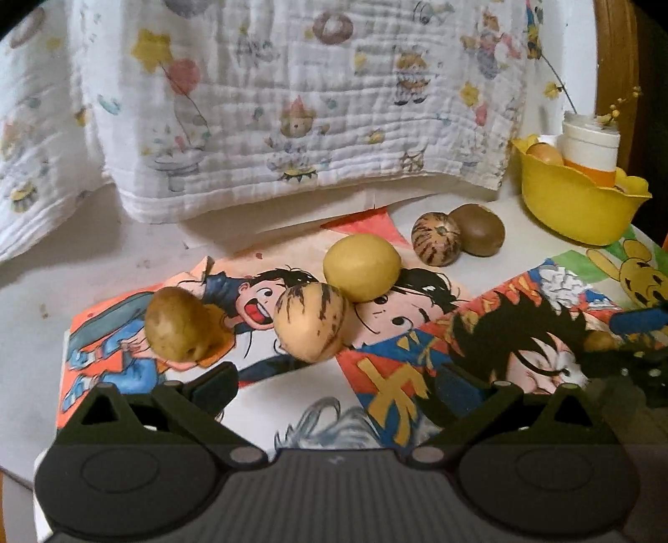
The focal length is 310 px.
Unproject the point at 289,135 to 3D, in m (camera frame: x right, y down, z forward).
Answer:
(-0.038, -0.124, 0.227)

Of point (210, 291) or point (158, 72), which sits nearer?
point (158, 72)

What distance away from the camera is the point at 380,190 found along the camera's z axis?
0.311 meters

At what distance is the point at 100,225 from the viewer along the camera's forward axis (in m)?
0.221

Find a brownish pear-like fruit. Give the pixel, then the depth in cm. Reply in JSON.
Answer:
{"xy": [180, 324], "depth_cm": 19.3}

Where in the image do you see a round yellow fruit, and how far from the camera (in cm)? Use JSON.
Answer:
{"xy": [361, 267], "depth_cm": 23.3}

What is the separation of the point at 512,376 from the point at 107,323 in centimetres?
34.7

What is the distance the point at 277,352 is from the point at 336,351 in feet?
0.154

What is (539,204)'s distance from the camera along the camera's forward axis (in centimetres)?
31.9

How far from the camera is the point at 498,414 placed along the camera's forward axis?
7.3 cm

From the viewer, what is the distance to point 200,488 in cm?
4.6

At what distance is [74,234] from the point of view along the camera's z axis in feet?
0.690

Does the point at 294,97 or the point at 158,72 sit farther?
the point at 294,97

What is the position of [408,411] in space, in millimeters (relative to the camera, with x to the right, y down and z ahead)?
(44, 75, 176)

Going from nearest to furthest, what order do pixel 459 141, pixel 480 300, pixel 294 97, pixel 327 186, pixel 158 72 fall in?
pixel 158 72 → pixel 294 97 → pixel 480 300 → pixel 327 186 → pixel 459 141

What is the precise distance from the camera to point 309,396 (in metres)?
0.187

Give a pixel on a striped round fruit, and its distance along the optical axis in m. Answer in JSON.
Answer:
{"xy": [436, 238], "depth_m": 0.266}

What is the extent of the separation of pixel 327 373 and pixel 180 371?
113mm

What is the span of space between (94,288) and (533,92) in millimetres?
615

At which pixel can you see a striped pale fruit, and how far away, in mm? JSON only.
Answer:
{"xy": [311, 320], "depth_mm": 187}

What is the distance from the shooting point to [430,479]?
0.162 ft

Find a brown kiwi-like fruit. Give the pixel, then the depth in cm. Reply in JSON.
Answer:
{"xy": [478, 230], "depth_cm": 27.9}
